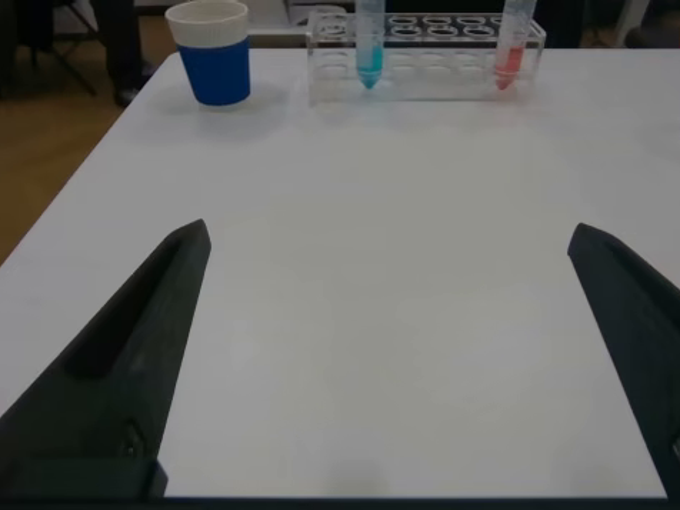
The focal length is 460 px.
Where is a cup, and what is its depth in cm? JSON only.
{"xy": [226, 69], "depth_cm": 45.0}
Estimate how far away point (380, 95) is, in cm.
50.0
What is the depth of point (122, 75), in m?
2.063
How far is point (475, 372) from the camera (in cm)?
25.3
